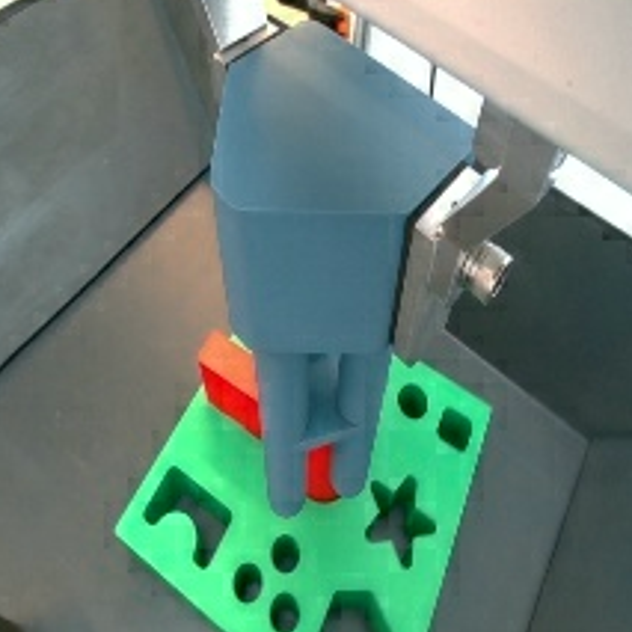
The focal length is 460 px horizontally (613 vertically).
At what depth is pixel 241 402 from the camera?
359 mm

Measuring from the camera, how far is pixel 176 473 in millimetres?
378

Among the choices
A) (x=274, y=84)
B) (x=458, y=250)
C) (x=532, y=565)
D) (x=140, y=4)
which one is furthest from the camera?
(x=140, y=4)

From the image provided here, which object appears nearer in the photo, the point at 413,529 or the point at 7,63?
the point at 413,529

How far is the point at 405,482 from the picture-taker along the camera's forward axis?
38.4 centimetres

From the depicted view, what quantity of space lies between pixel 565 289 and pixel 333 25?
31.0 cm

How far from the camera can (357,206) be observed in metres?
0.11

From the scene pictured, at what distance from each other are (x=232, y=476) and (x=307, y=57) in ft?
0.94

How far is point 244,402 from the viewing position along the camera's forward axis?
356 millimetres

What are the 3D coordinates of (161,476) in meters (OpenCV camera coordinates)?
(-0.124, 0.097, 0.366)

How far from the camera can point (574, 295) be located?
15.85 inches

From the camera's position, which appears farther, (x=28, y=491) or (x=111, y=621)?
(x=28, y=491)

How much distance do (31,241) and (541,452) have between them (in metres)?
0.54

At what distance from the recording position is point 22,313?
46.6 cm

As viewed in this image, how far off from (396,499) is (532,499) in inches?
5.30

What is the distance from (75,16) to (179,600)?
1.504 feet

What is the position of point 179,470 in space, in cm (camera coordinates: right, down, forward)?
(-11.1, 9.4, 37.0)

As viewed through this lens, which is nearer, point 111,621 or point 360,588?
point 360,588

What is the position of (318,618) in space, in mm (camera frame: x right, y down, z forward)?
(2, 163, 326)

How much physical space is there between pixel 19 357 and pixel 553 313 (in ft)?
1.71

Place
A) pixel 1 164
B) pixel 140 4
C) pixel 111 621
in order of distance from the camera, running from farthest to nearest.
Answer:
pixel 140 4 > pixel 1 164 > pixel 111 621

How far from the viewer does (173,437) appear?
1.250 feet

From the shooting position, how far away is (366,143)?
0.391 ft
